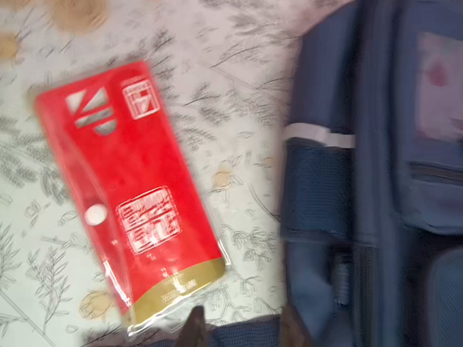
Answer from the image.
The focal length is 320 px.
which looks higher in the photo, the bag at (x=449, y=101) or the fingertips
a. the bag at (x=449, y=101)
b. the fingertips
a.
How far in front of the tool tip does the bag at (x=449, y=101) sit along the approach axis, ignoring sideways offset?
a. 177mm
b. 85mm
a.
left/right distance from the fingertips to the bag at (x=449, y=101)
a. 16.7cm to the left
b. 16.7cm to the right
b.
